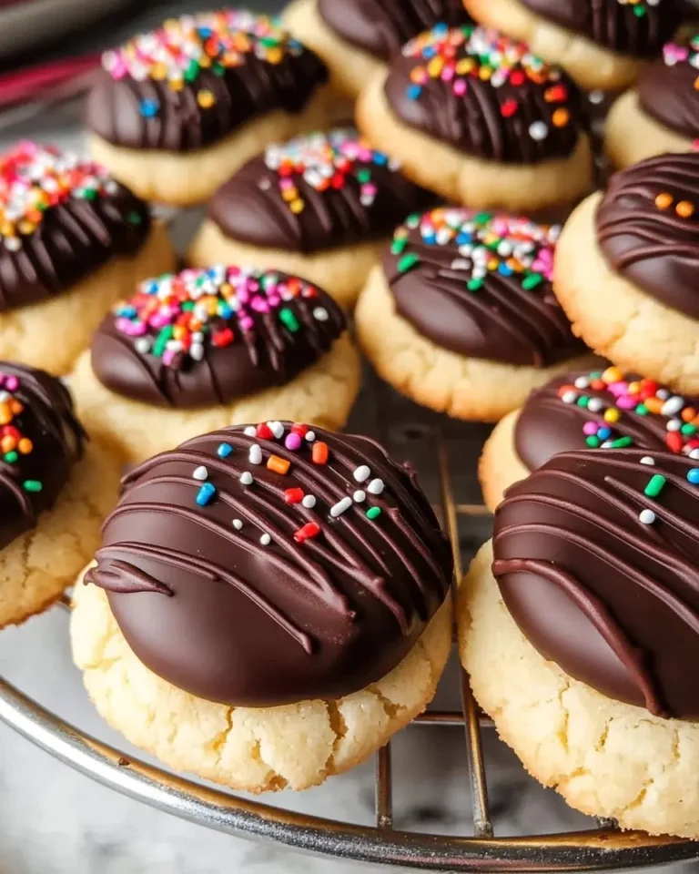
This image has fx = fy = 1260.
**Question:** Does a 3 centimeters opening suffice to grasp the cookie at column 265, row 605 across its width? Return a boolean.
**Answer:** False

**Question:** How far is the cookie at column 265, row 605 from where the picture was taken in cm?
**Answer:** Around 15.6 centimeters.

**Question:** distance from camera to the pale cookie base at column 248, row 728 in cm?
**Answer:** Around 16.0 centimeters.

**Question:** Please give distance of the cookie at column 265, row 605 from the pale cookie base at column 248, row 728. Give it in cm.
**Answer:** Around 1.7 centimeters.

